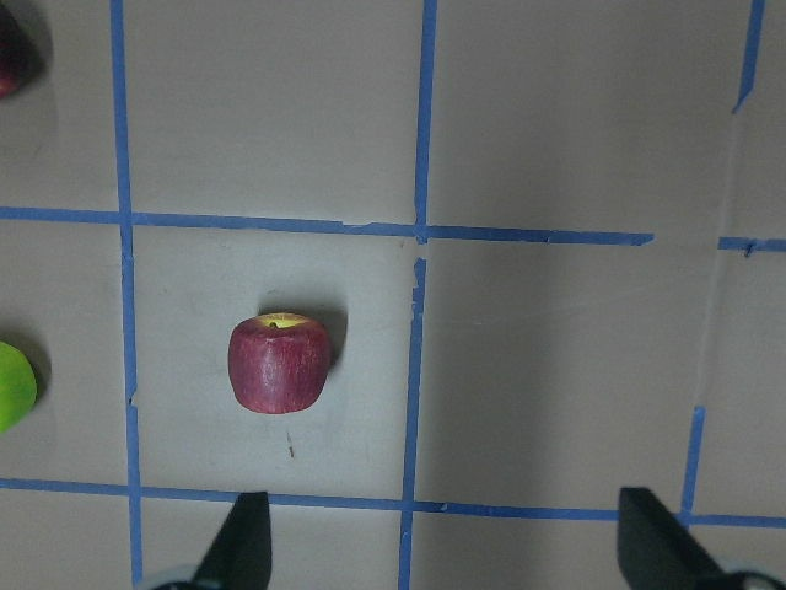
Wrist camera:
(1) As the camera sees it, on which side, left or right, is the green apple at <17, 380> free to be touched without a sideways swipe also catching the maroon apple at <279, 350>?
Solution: Left
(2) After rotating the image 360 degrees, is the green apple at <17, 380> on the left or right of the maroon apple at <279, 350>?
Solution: Left
